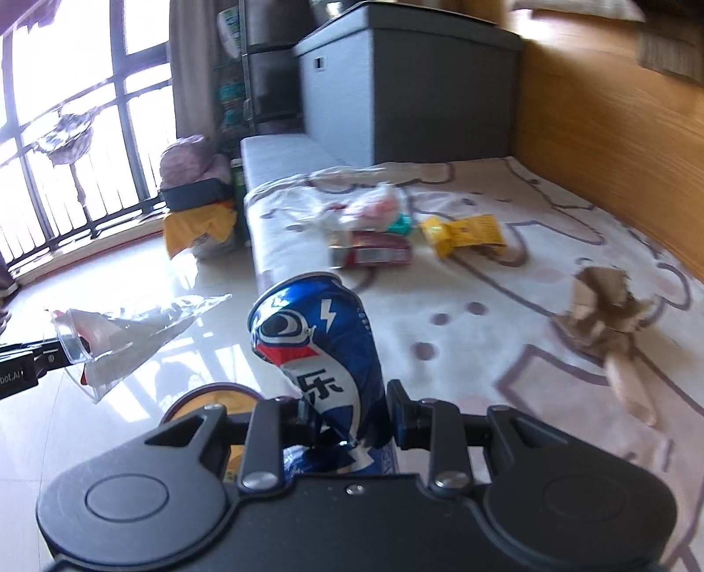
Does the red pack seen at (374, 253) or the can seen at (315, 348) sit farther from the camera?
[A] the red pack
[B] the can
A
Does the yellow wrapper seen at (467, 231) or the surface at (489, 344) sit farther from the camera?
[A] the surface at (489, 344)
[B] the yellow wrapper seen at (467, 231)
B
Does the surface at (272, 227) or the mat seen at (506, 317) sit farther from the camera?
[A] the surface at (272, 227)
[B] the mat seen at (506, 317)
A
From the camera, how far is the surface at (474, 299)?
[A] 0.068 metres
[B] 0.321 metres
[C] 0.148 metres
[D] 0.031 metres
B
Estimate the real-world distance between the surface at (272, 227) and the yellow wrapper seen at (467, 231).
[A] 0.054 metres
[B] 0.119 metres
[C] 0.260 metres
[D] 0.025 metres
C
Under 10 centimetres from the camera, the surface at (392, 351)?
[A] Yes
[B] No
B
